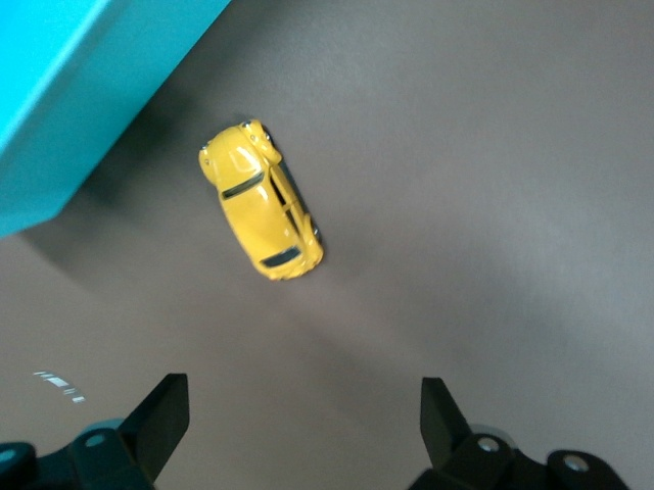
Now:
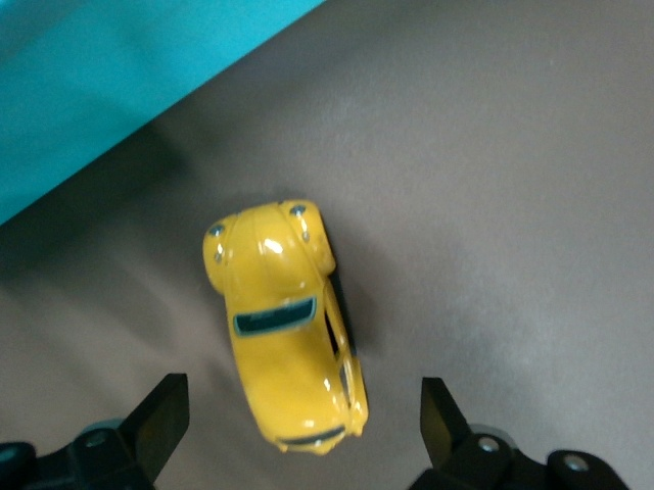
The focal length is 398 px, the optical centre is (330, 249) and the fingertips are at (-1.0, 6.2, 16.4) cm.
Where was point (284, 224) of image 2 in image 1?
[240, 133]
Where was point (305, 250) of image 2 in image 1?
[253, 145]
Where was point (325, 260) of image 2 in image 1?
[269, 151]
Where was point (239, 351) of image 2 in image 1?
[226, 208]
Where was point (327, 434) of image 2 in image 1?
[288, 250]
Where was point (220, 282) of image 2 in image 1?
[212, 177]
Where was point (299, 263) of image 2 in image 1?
[251, 153]
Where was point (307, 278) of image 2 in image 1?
[257, 161]
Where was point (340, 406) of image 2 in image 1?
[292, 236]
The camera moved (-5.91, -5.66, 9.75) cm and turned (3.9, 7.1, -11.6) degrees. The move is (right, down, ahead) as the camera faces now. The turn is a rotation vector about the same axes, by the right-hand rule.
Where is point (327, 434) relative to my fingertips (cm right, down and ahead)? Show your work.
In image 1: (288, 250)
Lens distortion: small
With the camera's turn undone = (288, 250) rotated by (-3.9, -7.1, 11.6) degrees = (235, 264)
Disparity in y = 264 − 434 = -170 px
Pixels from centre = 264 − 249 = 15 px
Depth = (focal length × move down − pixels from centre × move ahead) ÷ disparity = (398 × (-5.66) − 15 × 9.75) ÷ (-170) = (-2252.68 − 146.25) ÷ (-170) = -2398.93 ÷ (-170) = 14.1 cm
Right of the camera = (x − centre x) × depth ÷ focal length = (327 − 330) × 14.1 ÷ 398 = -0.1 cm
Down from the camera = (y − centre y) × depth ÷ focal length = (434 − 249) × 14.1 ÷ 398 = 6.6 cm
Offset = (right, down, depth) − fingertips = (-0.1, 6.6, 14.1) − (-1.0, 6.2, 16.4) = (0.9, 0.4, -2.3) cm
Between the fingers? yes
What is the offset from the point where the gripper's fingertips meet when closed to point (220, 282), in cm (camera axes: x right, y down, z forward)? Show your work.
In image 1: (212, 177)
Lens distortion: small
With the camera's turn undone = (212, 177) rotated by (-3.9, -7.1, 11.6) degrees = (173, 174)
Disparity in y = 174 − 282 = -108 px
Pixels from centre = 174 − 249 = -75 px
Depth = (focal length × move down − pixels from centre × move ahead) ÷ disparity = (398 × (-5.66) − (-75) × 9.75) ÷ (-108) = (-2252.68 − (-731.25)) ÷ (-108) = -1521.43 ÷ (-108) = 14.1 cm
Right of the camera = (x − centre x) × depth ÷ focal length = (220 − 330) × 14.1 ÷ 398 = -3.9 cm
Down from the camera = (y − centre y) × depth ÷ focal length = (282 − 249) × 14.1 ÷ 398 = 1.2 cm
Offset = (right, down, depth) − fingertips = (-3.9, 1.2, 14.1) − (-1.0, 6.2, 16.4) = (-2.9, -5.0, -2.3) cm
Between the fingers? no
